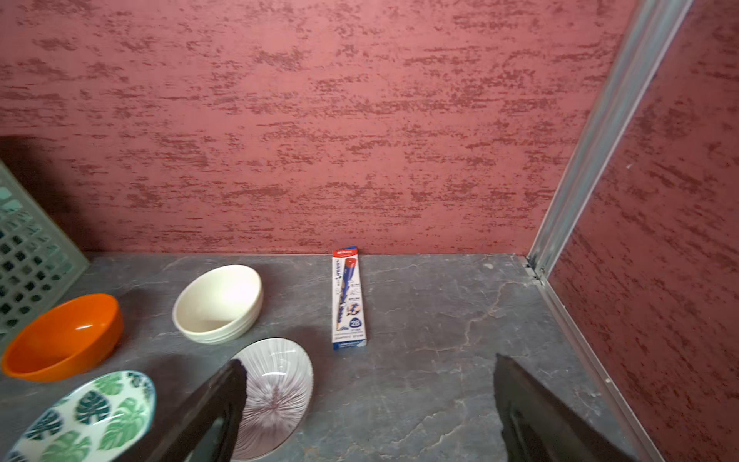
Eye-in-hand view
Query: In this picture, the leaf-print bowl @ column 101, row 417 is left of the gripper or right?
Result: left
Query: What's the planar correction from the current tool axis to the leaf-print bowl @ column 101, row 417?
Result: left 30.7 centimetres, then down 23.1 centimetres
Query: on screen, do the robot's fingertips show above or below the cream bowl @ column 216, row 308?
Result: below
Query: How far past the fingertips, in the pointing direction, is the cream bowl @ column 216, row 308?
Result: 24.4 centimetres
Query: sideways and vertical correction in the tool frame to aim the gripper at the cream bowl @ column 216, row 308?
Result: left 23.4 centimetres, then down 20.0 centimetres
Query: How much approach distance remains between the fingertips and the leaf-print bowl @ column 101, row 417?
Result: 11.0 centimetres
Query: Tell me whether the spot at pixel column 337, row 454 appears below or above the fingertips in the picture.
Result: below
